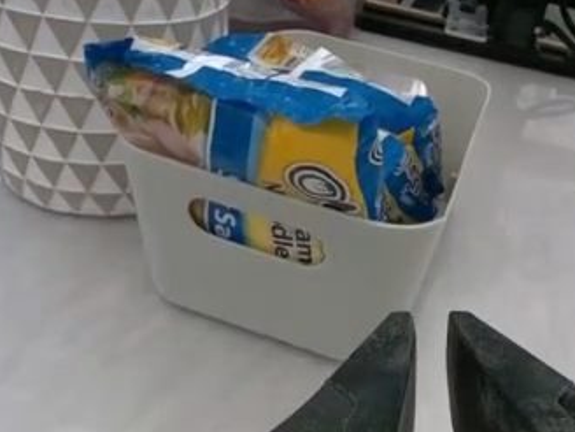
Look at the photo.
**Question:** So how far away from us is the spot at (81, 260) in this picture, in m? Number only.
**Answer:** 0.30

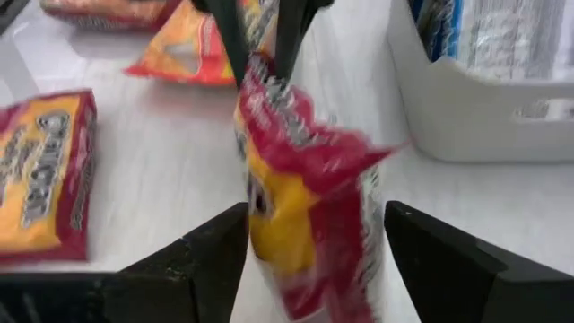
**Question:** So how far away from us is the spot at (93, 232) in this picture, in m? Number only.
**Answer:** 0.20

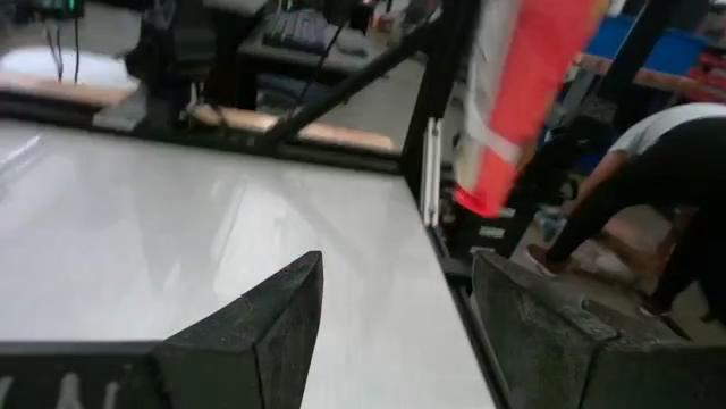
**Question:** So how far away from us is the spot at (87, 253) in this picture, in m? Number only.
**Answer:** 0.32

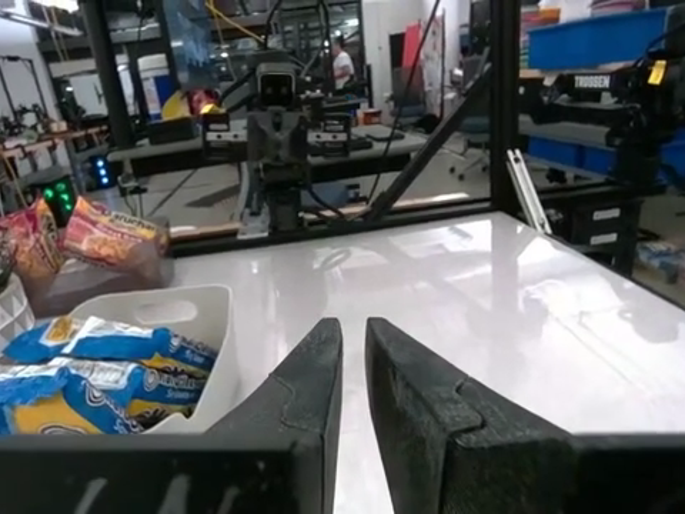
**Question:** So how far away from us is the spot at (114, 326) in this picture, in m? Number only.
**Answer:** 0.31

